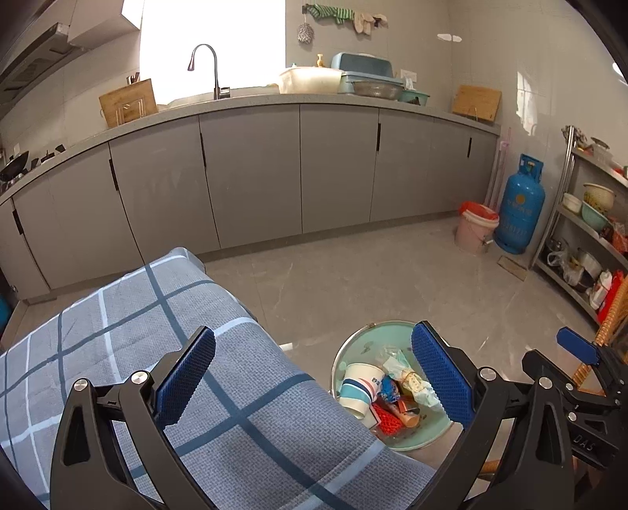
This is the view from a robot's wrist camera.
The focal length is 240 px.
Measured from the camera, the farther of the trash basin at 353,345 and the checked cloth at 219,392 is the trash basin.
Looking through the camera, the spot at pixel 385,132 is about 42.9 inches away.
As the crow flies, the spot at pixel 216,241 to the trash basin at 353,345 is 37.5 inches.
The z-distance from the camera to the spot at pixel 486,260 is 47.8 inches.
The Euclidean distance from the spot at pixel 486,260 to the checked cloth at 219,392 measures 61.2 inches.
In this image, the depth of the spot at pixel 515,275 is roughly 42.7 inches.
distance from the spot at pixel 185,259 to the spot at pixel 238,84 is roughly 52.5 inches
